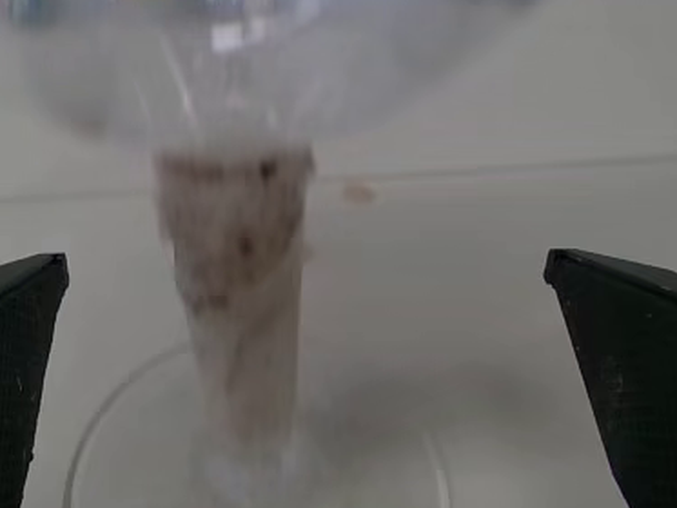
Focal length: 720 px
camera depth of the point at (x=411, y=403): 15.8 cm
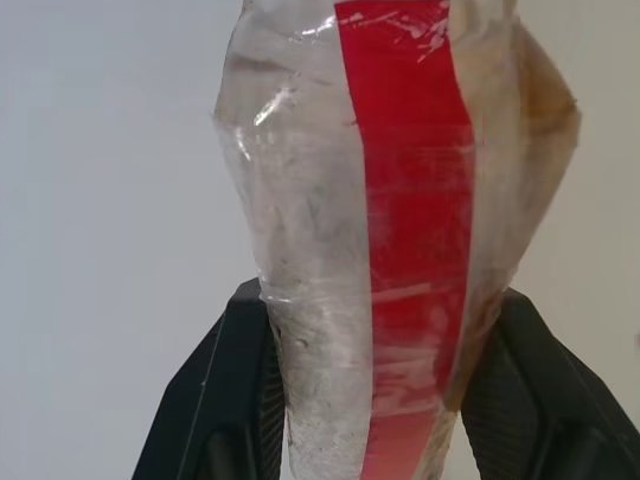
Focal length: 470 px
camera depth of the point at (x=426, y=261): 6.0 cm
